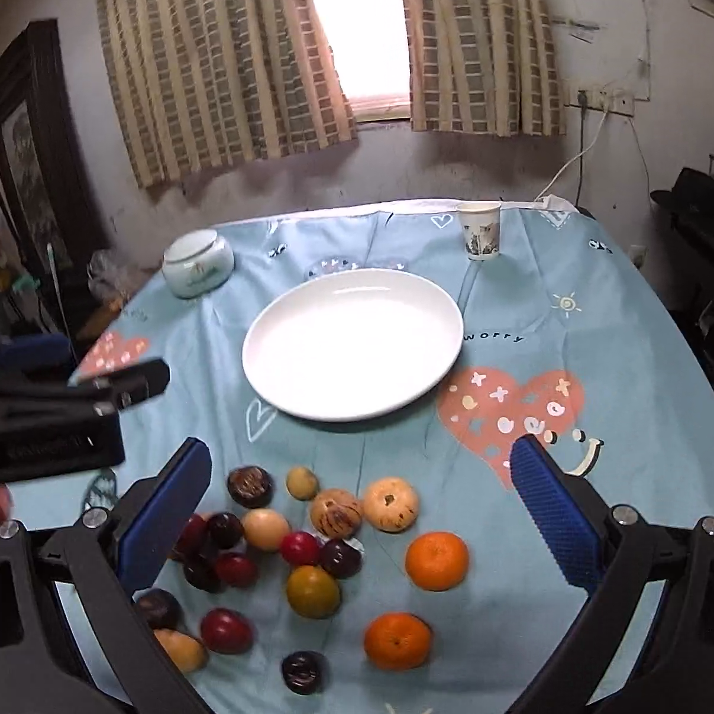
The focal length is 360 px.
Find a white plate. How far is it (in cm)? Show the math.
Location: (354, 343)
Opposite edges: (244, 368), (462, 323)
Span in pixels = sqrt((462 - 244)^2 + (368 - 323)^2) = 223 px
True span ≈ 25.0 cm
Depth = focal length * true span / span in pixels = 360 * 25.0 / 223 = 40.4 cm
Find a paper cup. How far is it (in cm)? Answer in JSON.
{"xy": [479, 217], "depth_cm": 49.7}
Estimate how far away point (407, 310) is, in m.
0.461
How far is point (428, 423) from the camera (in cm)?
33.5
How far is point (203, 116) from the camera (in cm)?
102.6
